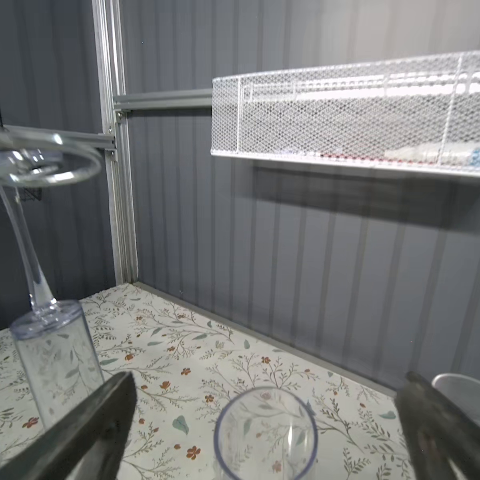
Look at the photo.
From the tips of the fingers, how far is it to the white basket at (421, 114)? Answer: 12.9 inches
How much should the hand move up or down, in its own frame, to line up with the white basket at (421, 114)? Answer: up by 2.5 inches
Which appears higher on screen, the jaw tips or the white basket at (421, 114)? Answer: the white basket at (421, 114)
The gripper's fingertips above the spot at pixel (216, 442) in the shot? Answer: yes
